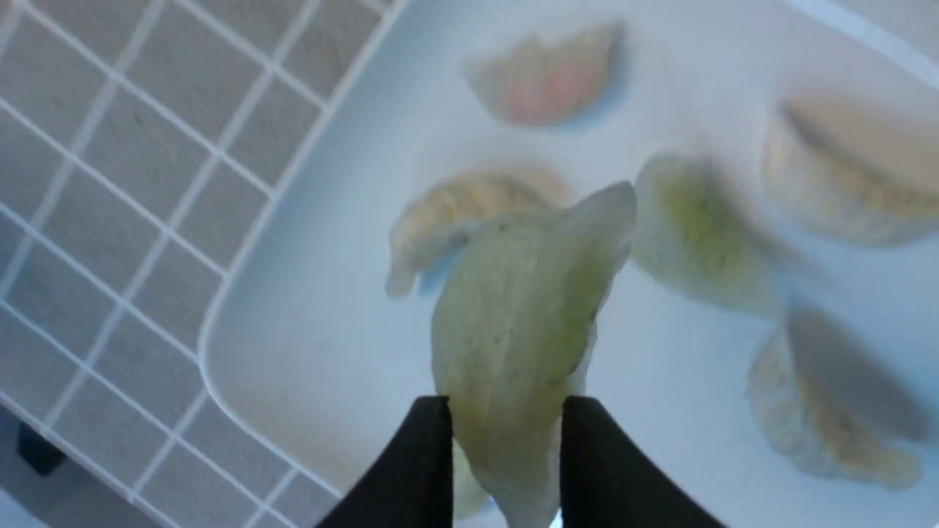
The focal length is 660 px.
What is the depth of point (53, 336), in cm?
25.1
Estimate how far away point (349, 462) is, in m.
0.25
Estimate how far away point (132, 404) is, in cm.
24.9
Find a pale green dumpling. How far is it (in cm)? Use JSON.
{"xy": [695, 250], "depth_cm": 20.0}
